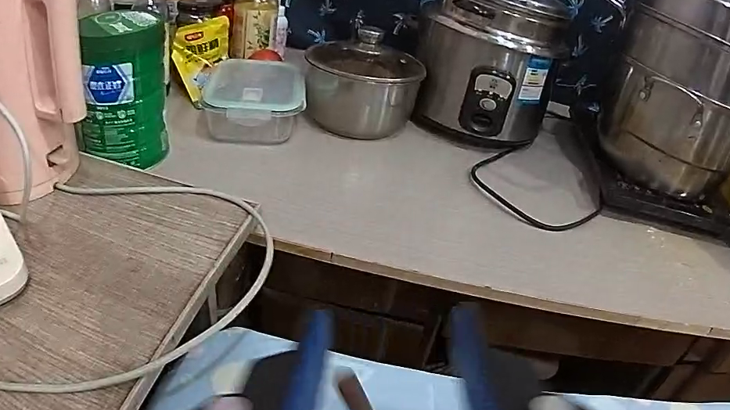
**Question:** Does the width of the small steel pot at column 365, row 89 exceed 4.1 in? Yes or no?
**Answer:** yes

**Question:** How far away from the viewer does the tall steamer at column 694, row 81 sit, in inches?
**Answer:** Around 22.5 in.

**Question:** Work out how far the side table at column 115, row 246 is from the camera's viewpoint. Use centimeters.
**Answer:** Looks like 41.0 cm.

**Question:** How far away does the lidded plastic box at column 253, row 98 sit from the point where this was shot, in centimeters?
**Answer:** Approximately 64.1 cm.

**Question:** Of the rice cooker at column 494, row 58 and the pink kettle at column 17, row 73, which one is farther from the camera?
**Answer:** The rice cooker.

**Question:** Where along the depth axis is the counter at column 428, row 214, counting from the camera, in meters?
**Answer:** Close to 0.602 m.

